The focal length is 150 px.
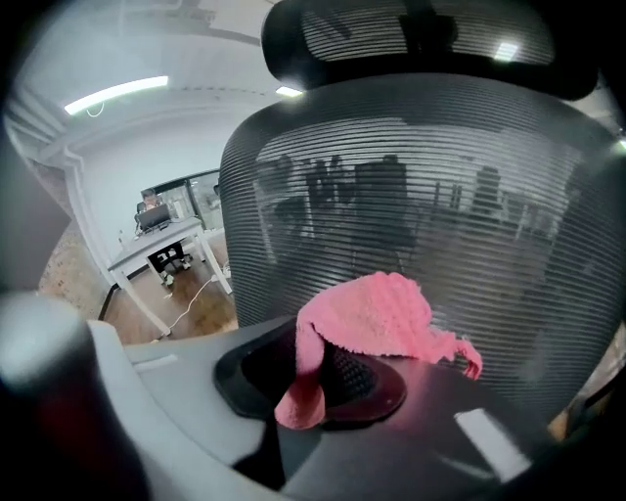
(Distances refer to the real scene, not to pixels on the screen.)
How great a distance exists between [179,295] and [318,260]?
2065 millimetres

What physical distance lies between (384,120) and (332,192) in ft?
0.214

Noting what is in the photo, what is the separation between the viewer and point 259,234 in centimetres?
14.4

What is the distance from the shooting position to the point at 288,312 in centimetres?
13.4

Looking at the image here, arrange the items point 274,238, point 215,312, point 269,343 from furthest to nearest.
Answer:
point 215,312
point 274,238
point 269,343

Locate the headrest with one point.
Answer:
(421, 34)

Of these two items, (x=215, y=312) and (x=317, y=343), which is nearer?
(x=317, y=343)

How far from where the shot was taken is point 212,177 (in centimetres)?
267.5

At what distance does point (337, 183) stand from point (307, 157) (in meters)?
0.037

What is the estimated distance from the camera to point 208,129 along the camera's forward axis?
2166 mm

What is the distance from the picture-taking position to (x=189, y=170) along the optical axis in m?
2.213

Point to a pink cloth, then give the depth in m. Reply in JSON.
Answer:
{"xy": [376, 314], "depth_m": 0.073}

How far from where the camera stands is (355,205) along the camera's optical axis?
9.9 cm

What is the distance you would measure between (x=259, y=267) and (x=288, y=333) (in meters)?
0.085

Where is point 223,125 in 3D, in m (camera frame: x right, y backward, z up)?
(-1.925, -2.340, 2.588)

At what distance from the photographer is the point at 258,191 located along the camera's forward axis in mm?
139

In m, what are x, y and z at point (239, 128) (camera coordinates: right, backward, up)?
(-0.094, -0.145, 0.149)

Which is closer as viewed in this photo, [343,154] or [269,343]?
[269,343]

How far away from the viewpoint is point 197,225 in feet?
3.151
